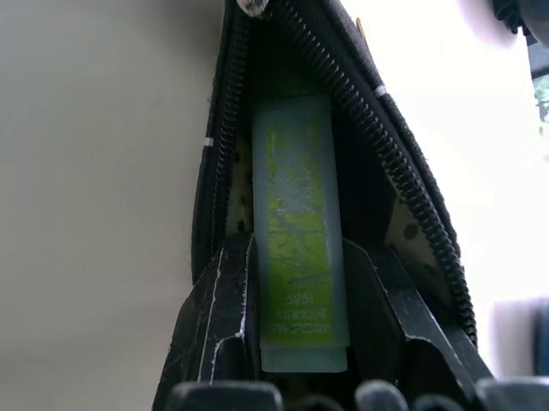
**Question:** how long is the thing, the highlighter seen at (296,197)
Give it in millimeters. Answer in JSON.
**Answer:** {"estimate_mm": 71}

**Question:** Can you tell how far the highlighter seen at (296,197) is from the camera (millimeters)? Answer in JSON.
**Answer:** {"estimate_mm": 88}

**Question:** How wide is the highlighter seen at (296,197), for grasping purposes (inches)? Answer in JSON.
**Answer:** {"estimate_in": 0.8}

